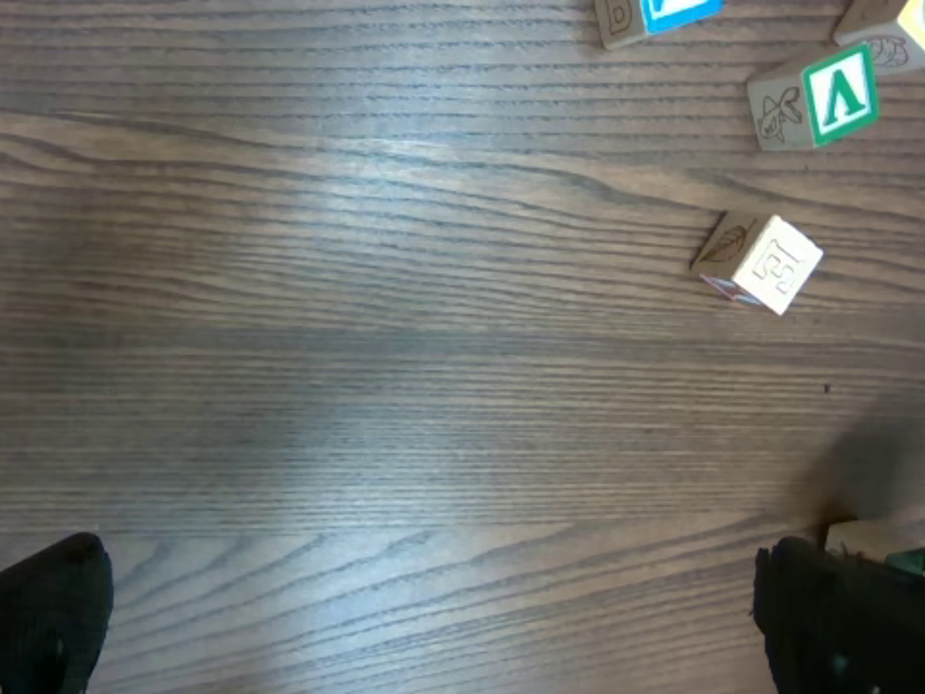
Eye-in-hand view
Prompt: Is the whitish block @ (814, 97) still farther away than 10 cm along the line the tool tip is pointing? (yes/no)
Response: yes

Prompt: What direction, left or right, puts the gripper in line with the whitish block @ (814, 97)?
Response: right

